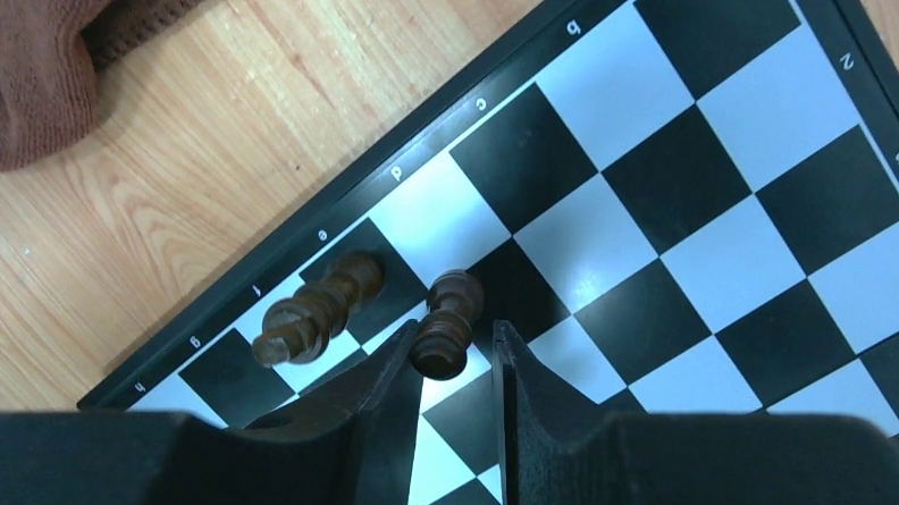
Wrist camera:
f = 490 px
> Along the approach axis only, how far from the fingertips to the board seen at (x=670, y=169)? Measure in meters. Digits only.
0.030
> Can you tell me the distance from the gripper's fingers to the dark pawn seen at (x=455, y=295)? Measure in meters. Digits only.
0.016
> In which direction and by how much should the end effector translate sideways to align with the brown cloth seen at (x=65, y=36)? Measure in meters.
left: 0.106
> So if I just push forward from here, do I pass within 0.03 m of the board?
no
> Given the gripper's current pointing direction, how far ahead of the fingertips is the brown cloth? Measure in meters. Digits only.
0.051
